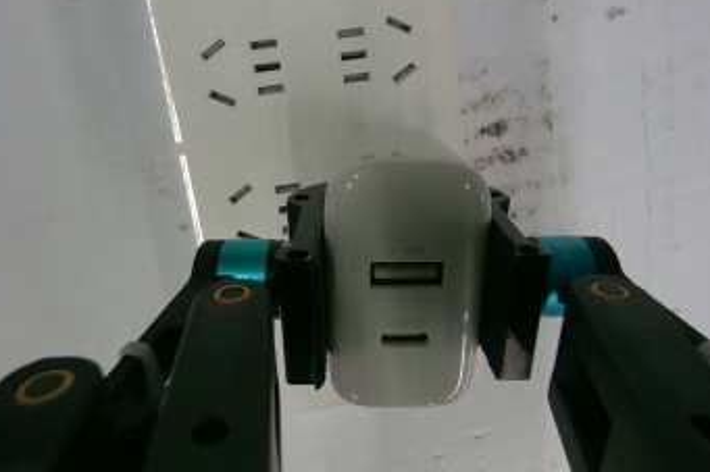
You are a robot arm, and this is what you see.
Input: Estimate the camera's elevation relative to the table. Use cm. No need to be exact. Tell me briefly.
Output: The camera is at 17 centimeters.
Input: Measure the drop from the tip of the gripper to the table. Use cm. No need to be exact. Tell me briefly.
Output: The drop is 6 centimeters.
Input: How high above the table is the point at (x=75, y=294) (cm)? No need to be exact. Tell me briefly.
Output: It's 0 centimeters up.
